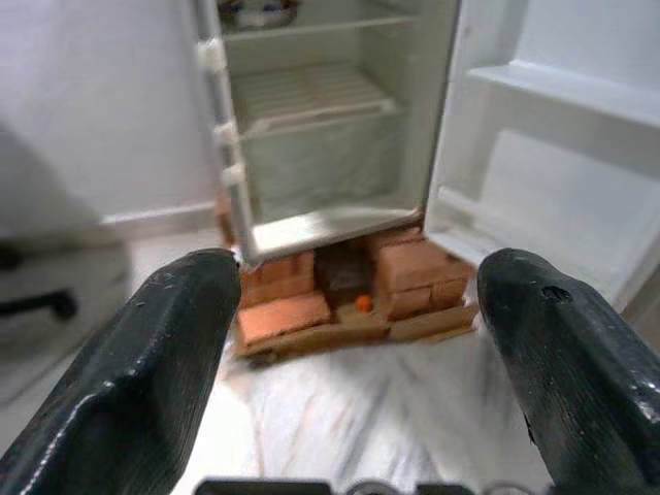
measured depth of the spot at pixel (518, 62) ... 0.666 metres
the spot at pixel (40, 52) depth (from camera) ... 0.915 metres
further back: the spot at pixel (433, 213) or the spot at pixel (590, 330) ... the spot at pixel (433, 213)
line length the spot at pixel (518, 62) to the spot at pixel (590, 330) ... 0.722 metres
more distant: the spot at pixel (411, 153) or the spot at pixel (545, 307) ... the spot at pixel (411, 153)
